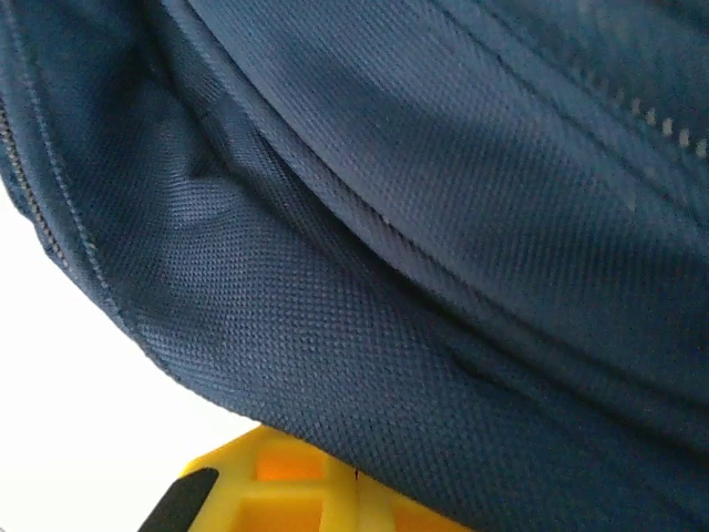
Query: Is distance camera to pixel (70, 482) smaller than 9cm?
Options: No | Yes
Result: No
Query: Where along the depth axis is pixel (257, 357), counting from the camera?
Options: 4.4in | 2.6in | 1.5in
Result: 2.6in
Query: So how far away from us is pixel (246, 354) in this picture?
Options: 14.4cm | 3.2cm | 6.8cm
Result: 6.8cm
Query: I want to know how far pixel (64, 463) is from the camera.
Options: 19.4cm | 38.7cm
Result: 19.4cm
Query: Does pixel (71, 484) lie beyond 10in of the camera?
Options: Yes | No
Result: No
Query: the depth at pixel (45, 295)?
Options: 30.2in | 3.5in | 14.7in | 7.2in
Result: 7.2in
